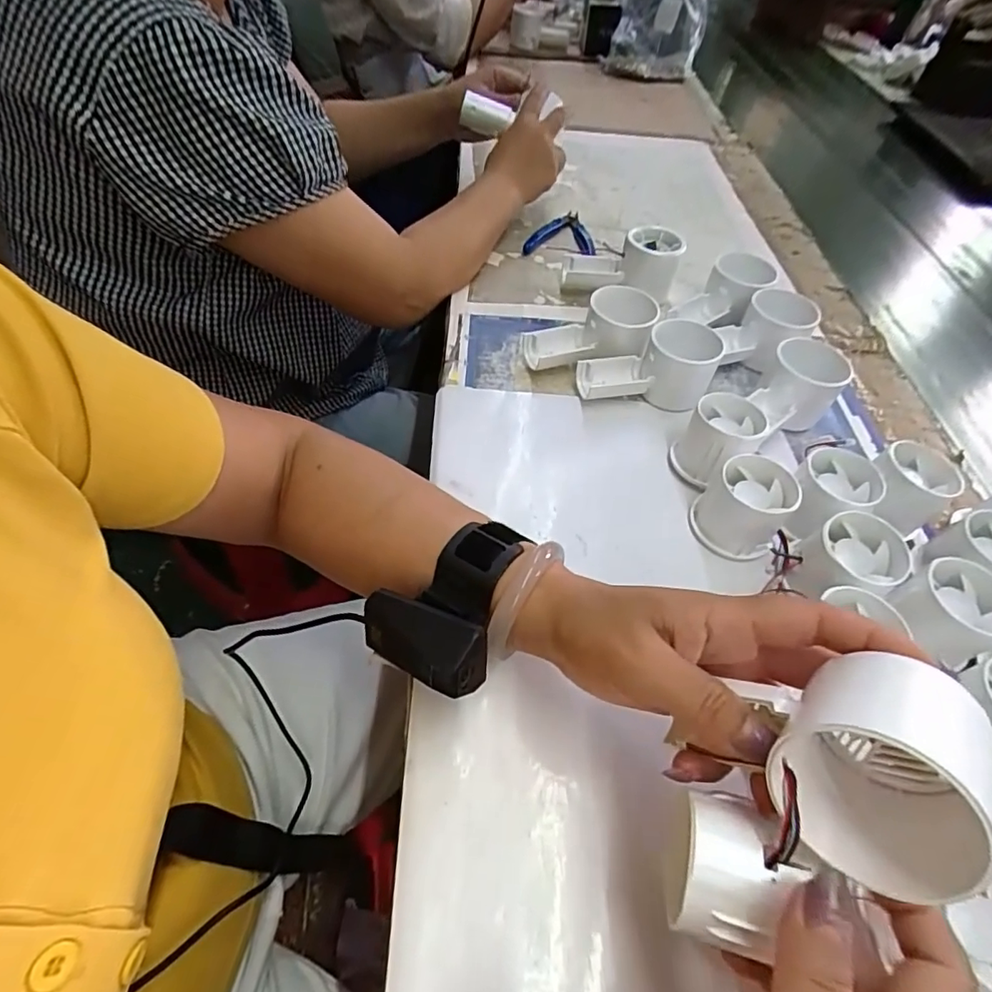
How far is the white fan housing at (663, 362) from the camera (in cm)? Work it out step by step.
Edges: (578, 361), (712, 379)
True span across the view: about 11.3 cm
Span in the image = sqrt((712 - 578)^2 + (379 - 361)^2) = 135 px
Focal length: about 540 px
Depth = focal length * true span / span in the image = 540 * 11.3 / 135 = 45.2 cm
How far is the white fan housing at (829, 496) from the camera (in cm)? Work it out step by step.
Edges: (799, 485), (885, 485)
True span across the view: about 6.0 cm
Span in the image = 885 - 799 = 86 px
Depth = focal length * true span / span in the image = 540 * 6.0 / 86 = 37.7 cm
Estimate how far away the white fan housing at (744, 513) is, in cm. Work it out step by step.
Edges: (774, 461), (713, 552)
True span across the view: about 7.5 cm
Span in the image = sqrt((774 - 713)^2 + (552 - 461)^2) = 110 px
Depth = focal length * true span / span in the image = 540 * 7.5 / 110 = 36.8 cm
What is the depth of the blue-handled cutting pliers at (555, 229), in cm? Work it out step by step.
Edges: (522, 248), (595, 247)
True span across the view: about 8.4 cm
Span in the image = sqrt((595 - 522)^2 + (248 - 247)^2) = 73 px
Depth = focal length * true span / span in the image = 540 * 8.4 / 73 = 62.1 cm
